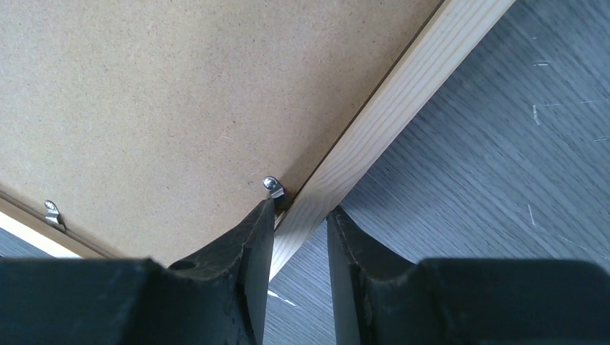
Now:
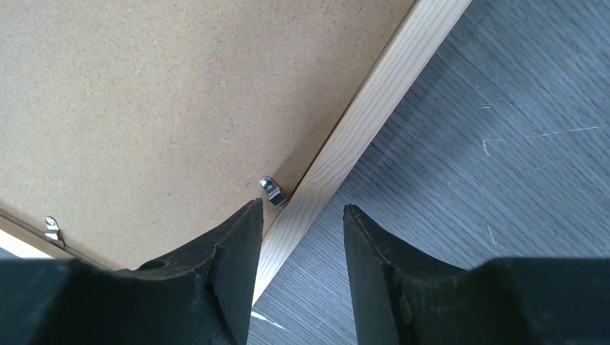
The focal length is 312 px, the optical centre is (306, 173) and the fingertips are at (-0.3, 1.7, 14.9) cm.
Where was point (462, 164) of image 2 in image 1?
[505, 134]
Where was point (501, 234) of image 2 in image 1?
[544, 215]
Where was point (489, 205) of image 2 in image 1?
[533, 182]
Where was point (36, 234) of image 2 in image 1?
[37, 216]
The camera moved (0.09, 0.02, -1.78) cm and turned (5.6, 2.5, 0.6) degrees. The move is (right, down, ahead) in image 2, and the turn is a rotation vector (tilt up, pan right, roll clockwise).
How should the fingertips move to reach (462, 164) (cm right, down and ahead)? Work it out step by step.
Same point in image 1: (505, 134)
Lens distortion: small
Without the rotation = (505, 134) rotated by (-5.6, -2.5, -0.6) degrees = (485, 163)
Shift in x = 485 - 462 = 23 px
Pixels from centre = 485 - 306 = 179 px
Depth = (focal length · move right - pixels from centre · move ahead) / shift = (312 · 0.09 - 179 · (-1.78)) / 23 = (28.08 - (-318.62)) / 23 = 346.7 / 23 = 15.1 cm
Right of the camera = (x - centre x) · depth / focal length = (462 - 306) · 15.1 / 312 = 7.5 cm
Down from the camera = (y - centre y) · depth / focal length = (164 - 173) · 15.1 / 312 = -0.4 cm
From the fingertips = (right, down, depth) - fingertips = (7.5, -0.4, 15.1) - (-0.3, 1.7, 14.9) = (7.8, -2.1, 0.2) cm
Would the fingertips close on that exact spot? no
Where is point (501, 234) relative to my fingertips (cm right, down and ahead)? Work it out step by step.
Same point in image 1: (544, 215)
Lens distortion: small
Without the rotation = (544, 215) rotated by (-5.6, -2.5, -0.6) degrees = (528, 242)
Shift in x = 528 - 501 = 27 px
Pixels from centre = 528 - 306 = 222 px
Depth = (focal length · move right - pixels from centre · move ahead) / shift = (312 · 0.09 - 222 · (-1.78)) / 27 = (28.08 - (-395.16)) / 27 = 423.24 / 27 = 15.7 cm
Right of the camera = (x - centre x) · depth / focal length = (501 - 306) · 15.7 / 312 = 9.8 cm
Down from the camera = (y - centre y) · depth / focal length = (234 - 173) · 15.7 / 312 = 3.1 cm
From the fingertips = (right, down, depth) - fingertips = (9.8, 3.1, 15.7) - (-0.3, 1.7, 14.9) = (10.1, 1.4, 0.8) cm
Would the fingertips close on that exact spot? no
